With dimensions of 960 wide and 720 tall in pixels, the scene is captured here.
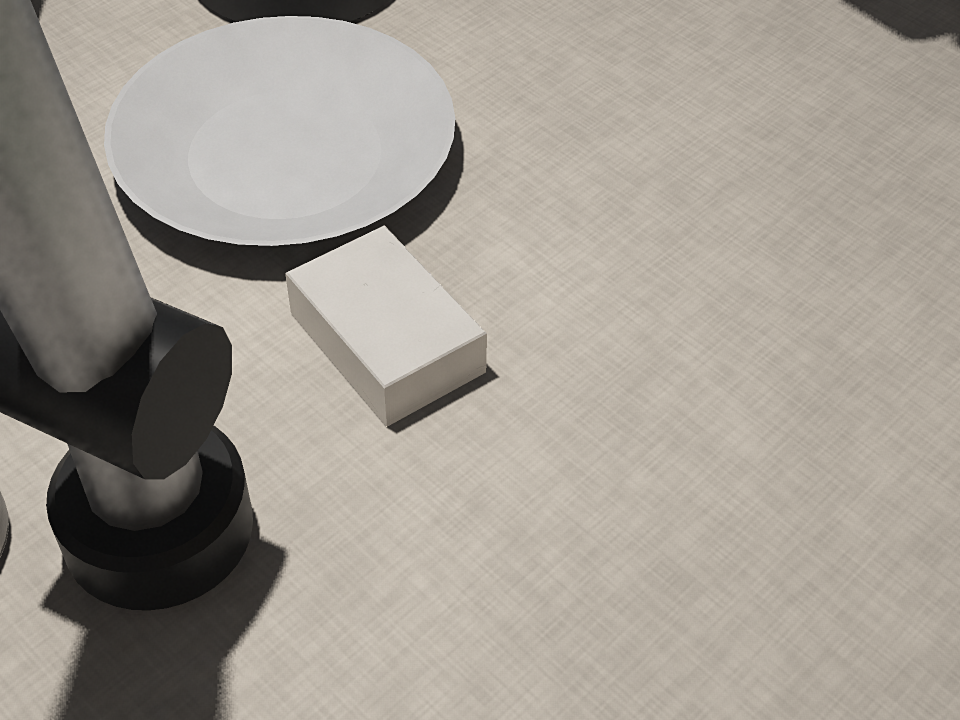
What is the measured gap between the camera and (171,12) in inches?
29.62

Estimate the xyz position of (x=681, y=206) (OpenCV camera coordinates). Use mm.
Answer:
(97, -74, 658)

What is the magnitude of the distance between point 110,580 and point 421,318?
16.6 centimetres

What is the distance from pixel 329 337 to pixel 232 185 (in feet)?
0.398

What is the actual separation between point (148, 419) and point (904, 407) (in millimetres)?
322

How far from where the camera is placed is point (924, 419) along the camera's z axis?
57.7 cm

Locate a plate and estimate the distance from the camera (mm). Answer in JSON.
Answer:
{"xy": [279, 130], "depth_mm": 684}

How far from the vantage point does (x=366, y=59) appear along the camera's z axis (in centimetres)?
70.3

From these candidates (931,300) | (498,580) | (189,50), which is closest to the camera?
(498,580)

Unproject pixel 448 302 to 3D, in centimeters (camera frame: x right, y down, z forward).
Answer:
(-1.3, -2.4, 58.0)

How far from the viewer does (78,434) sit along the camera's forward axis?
0.439 m

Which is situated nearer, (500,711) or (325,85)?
(500,711)

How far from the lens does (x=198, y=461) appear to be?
505mm

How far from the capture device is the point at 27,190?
0.356m

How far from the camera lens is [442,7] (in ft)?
2.488

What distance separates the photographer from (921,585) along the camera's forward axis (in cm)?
52.5

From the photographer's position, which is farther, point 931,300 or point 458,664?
point 931,300

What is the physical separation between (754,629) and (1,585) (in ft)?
0.937
